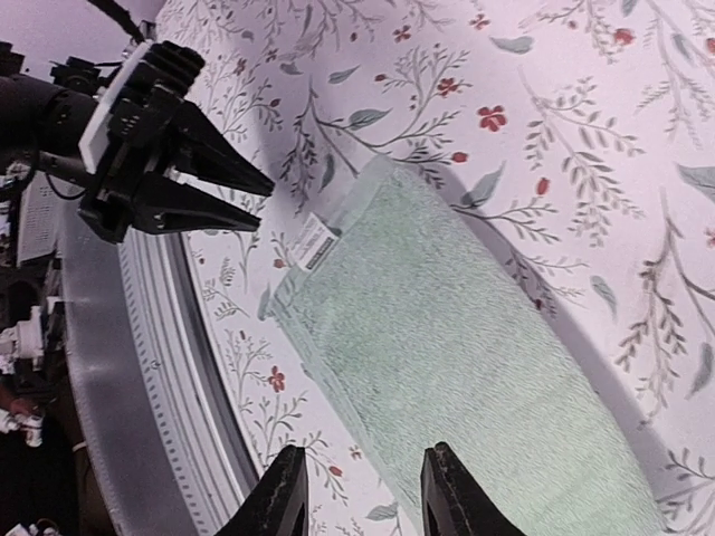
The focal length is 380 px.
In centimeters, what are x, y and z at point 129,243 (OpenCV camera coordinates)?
(-29.8, -2.7, 43.1)

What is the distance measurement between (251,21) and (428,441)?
1.294 feet

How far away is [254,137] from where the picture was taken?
29.9 cm

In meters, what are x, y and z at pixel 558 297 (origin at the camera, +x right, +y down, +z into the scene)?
(0.096, 0.016, 0.167)

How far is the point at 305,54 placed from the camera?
0.895ft

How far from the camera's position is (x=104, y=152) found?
0.169m

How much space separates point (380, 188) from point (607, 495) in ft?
0.661

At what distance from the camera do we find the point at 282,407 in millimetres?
265

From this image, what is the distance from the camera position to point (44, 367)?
0.780m

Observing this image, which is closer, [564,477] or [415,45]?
[564,477]

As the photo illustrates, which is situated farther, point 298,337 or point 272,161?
point 272,161

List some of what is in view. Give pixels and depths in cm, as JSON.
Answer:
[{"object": "towel", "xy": [448, 345], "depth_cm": 18.6}]

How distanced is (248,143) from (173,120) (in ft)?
0.372

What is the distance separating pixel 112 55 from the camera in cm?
56.8

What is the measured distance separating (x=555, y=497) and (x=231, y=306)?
26.8cm

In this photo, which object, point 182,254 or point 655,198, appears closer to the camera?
point 655,198

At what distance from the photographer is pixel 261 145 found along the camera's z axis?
0.959 ft

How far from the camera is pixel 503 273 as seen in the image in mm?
171
